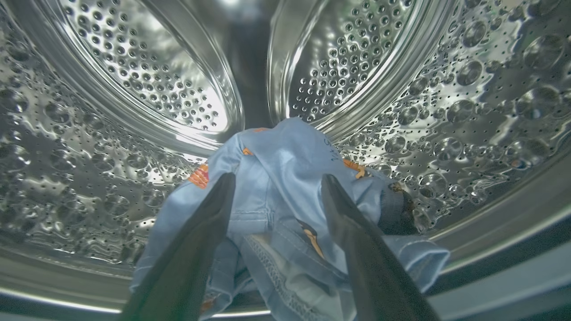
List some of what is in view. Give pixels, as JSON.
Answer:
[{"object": "clothes", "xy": [285, 147]}, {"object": "washing machine", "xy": [111, 88]}]

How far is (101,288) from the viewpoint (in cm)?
14.7
